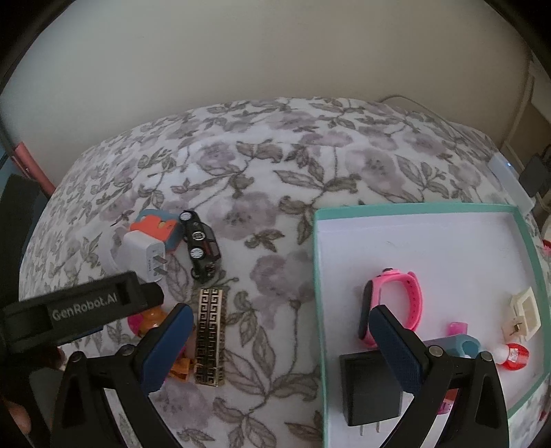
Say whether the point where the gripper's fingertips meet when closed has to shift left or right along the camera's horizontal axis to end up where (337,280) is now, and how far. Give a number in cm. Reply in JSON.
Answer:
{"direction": "right", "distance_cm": 4.6}

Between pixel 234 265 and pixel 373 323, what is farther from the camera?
pixel 234 265

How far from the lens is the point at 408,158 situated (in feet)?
0.743

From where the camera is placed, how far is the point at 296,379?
0.136m

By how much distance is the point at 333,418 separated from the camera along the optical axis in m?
0.114

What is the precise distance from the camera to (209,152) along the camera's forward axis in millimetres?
274

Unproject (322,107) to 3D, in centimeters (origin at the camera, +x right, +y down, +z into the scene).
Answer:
(7.5, -23.4, 30.6)

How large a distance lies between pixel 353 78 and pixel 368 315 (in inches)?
16.44

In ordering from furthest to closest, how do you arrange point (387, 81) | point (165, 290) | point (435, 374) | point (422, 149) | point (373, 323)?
1. point (387, 81)
2. point (422, 149)
3. point (165, 290)
4. point (373, 323)
5. point (435, 374)

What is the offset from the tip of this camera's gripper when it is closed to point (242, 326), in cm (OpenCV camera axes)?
(-3.1, 3.2, 3.2)

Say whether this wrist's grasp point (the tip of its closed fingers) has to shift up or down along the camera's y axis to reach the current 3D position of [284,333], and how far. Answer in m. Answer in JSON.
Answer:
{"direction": "down", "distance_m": 0.034}

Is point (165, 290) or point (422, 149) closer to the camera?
point (165, 290)

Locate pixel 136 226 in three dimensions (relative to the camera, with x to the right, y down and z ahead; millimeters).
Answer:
(-163, -18, 203)

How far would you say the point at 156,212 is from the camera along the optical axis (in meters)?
0.214

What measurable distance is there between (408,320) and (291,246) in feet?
0.397

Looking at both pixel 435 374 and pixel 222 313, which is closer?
pixel 435 374

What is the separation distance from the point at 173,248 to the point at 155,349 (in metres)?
0.154

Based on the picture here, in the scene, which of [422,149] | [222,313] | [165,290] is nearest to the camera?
[222,313]

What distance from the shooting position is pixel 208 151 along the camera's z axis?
276mm

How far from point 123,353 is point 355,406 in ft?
0.427

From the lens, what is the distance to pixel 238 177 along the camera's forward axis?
240 millimetres

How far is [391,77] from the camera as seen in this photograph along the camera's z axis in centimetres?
27.7

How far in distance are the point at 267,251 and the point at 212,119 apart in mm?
302

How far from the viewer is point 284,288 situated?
173mm

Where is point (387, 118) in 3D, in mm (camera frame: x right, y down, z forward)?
(182, -209, 276)

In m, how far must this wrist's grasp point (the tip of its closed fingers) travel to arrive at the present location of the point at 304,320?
0.042

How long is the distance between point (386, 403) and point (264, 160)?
0.892 feet
